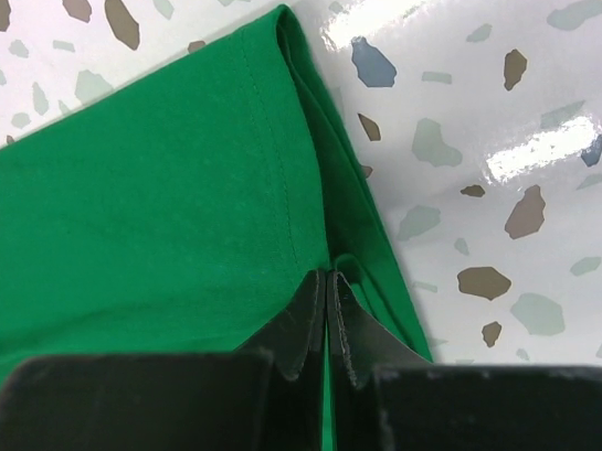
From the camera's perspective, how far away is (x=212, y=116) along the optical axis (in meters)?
0.183

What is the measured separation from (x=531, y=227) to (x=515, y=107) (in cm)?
4.7

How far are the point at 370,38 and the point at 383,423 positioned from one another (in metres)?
0.150

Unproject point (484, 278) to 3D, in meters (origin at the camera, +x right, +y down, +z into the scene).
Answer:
(0.077, 0.022, 0.178)

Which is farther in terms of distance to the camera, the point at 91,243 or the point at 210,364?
the point at 91,243

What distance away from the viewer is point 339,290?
0.121 meters

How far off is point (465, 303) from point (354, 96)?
10.0 cm

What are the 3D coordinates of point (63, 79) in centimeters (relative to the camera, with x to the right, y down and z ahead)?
(-10.5, -6.5, 19.9)

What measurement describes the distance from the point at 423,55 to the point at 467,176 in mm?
48

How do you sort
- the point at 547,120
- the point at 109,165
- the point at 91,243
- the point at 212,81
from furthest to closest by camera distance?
the point at 91,243, the point at 109,165, the point at 212,81, the point at 547,120

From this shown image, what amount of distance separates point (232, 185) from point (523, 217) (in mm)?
121

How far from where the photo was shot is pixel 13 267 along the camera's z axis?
25.8 cm

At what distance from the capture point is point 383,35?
154 mm

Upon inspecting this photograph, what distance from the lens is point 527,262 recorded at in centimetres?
16.9

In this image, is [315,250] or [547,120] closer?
[547,120]

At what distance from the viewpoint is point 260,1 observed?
0.162 meters

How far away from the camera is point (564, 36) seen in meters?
0.137

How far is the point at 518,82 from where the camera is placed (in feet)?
0.480

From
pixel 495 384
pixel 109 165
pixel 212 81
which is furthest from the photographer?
pixel 109 165

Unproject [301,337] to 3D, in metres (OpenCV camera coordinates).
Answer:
(0.000, 0.023, 0.087)

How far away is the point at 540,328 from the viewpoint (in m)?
0.178

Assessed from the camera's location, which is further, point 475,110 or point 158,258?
point 158,258
